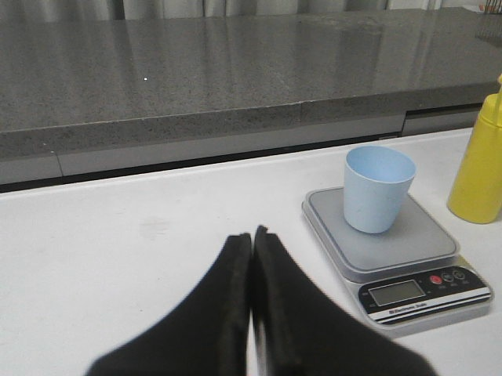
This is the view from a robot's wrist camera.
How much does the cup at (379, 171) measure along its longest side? 0.099 m.
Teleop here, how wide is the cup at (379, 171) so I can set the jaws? 0.066 m.
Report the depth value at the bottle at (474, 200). 0.511 m.
